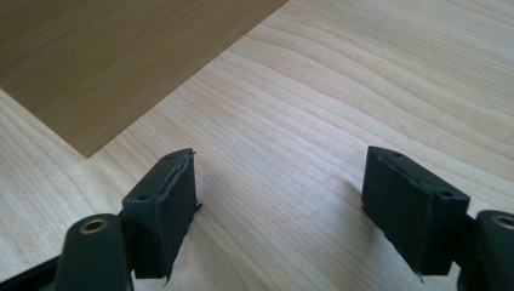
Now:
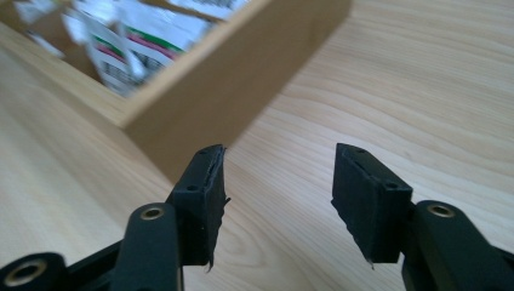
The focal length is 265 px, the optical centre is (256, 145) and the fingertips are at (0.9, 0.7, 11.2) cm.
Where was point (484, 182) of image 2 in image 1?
[496, 171]
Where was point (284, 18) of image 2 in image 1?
out of view
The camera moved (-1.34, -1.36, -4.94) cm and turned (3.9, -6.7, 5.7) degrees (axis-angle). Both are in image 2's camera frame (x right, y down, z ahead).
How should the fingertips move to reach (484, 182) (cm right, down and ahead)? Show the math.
In image 1: (496, 171)
Lens distortion: small
Corrected for the turn = (496, 171) rotated by (-3.9, 6.7, -5.7) degrees = (564, 165)
Parallax in x = 564 − 484 = 80 px
Pixels from centre = 564 − 256 = 308 px
Depth = (focal length × move right − pixels from centre × move ahead) ÷ parallax = (265 × (-1.34) − 308 × (-4.94)) ÷ 80 = (-355.1 − (-1521.52)) ÷ 80 = 1166.42 ÷ 80 = 14.6 cm
Right of the camera = (x − centre x) × depth ÷ focal length = (484 − 256) × 14.6 ÷ 265 = 12.6 cm
Down from the camera = (y − centre y) × depth ÷ focal length = (182 − 145) × 14.6 ÷ 265 = 2.0 cm
Offset = (right, down, depth) − fingertips = (12.6, 2.0, 14.6) − (0.9, 0.7, 11.2) = (11.7, 1.3, 3.4) cm
Between the fingers? no
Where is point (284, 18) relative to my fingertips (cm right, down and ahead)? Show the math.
In image 1: out of view, so can't triangulate
Depth ≈ 17.0 cm
Right of the camera = (x − centre x) × depth ÷ focal length = (284 − 256) × 17.0 ÷ 265 = 1.8 cm
Down from the camera = (y − centre y) × depth ÷ focal length = (18 − 145) × 17.0 ÷ 265 = -8.1 cm
Offset = (right, down, depth) − fingertips = (1.8, -8.1, 17.0) − (0.9, 0.7, 11.2) = (0.9, -8.8, 5.8) cm
Between the fingers? no
